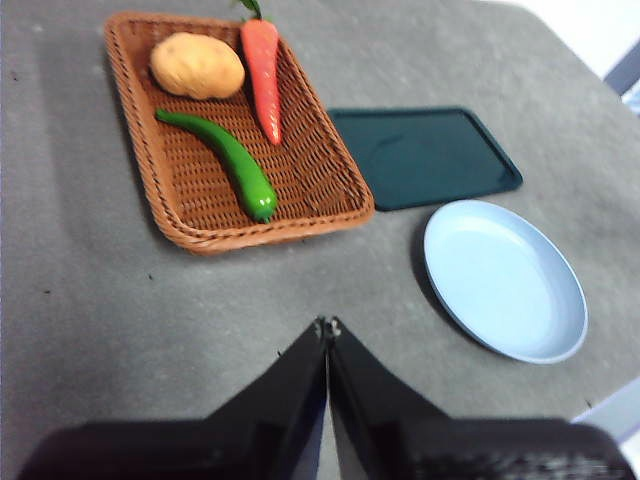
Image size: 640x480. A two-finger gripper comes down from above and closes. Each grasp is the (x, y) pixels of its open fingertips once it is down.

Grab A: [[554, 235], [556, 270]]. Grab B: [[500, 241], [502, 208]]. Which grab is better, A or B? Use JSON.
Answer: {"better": "B", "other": "finger_hits_object"}

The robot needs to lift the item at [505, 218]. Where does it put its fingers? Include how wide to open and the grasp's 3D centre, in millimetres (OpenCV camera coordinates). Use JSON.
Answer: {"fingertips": [[516, 333], [521, 386]], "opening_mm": 57, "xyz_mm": [192, 118, 456]}

